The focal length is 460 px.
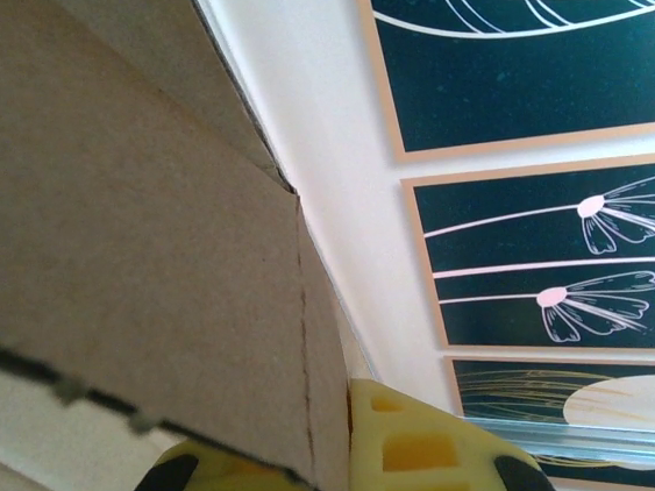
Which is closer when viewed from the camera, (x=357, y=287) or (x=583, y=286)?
(x=583, y=286)

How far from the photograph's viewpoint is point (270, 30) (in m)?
0.37

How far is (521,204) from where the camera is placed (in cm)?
45.4

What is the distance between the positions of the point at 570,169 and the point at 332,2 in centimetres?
25.5

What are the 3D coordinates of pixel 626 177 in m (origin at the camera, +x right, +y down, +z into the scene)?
(0.269, -0.061, 0.408)

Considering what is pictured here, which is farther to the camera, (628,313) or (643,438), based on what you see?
(643,438)

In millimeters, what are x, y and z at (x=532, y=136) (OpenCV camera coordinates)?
(178, -95, 396)

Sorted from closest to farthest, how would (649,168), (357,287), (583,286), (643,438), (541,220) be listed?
(649,168), (541,220), (583,286), (357,287), (643,438)

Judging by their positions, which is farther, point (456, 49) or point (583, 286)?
point (583, 286)

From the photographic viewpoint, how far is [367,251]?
55.1 centimetres

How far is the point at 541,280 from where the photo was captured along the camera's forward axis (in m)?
0.53

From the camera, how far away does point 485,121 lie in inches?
15.53

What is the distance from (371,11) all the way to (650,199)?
1.010 feet

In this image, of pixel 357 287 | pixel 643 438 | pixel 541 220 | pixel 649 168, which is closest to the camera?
pixel 649 168

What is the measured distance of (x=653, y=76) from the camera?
339 millimetres

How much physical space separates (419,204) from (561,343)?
313 mm

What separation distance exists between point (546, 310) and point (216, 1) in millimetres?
499

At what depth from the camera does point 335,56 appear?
1.235 ft

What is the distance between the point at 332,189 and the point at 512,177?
0.18 m

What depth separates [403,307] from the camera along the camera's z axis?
2.044 feet

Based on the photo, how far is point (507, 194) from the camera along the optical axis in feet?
1.47

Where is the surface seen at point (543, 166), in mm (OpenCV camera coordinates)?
(198, -72, 417)
